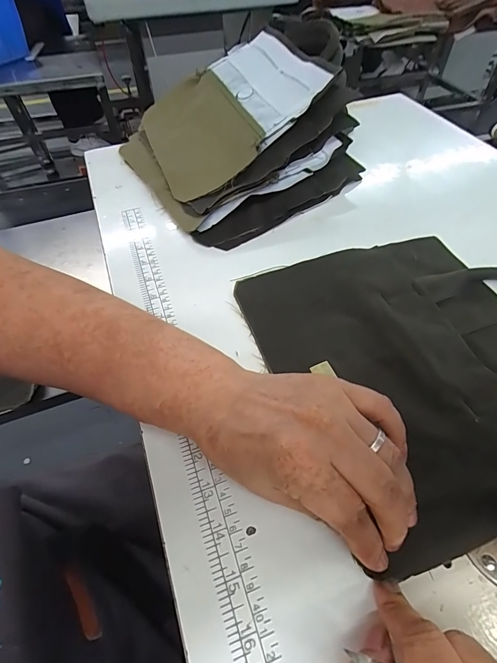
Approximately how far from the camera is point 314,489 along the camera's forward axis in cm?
17.1

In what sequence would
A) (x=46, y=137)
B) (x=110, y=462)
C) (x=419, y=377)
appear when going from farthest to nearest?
(x=46, y=137), (x=110, y=462), (x=419, y=377)

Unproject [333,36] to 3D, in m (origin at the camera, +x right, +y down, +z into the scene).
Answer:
(0.100, -0.346, 0.422)

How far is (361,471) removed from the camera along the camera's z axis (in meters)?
0.17

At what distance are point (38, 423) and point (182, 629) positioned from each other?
3.334 feet

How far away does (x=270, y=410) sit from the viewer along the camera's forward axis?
0.20m

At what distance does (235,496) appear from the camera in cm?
22.6

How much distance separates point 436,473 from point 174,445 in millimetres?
171

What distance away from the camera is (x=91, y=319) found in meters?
0.23

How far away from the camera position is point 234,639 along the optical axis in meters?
0.18

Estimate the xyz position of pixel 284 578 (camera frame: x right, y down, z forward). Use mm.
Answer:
(20, 136, 199)

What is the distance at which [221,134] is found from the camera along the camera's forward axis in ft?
1.49

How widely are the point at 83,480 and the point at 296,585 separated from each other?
0.28m

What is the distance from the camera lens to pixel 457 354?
27.9 centimetres

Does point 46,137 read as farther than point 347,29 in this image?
Yes

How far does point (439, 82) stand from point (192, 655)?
9.678ft

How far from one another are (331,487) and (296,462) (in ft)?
0.07

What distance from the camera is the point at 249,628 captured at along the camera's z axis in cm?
18.6

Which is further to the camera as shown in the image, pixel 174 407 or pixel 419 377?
pixel 419 377

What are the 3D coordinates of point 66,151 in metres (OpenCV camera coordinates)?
(-0.961, -0.950, 1.894)

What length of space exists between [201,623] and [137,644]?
0.697ft

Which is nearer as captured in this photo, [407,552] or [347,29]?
[407,552]

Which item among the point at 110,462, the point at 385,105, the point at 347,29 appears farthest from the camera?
the point at 347,29
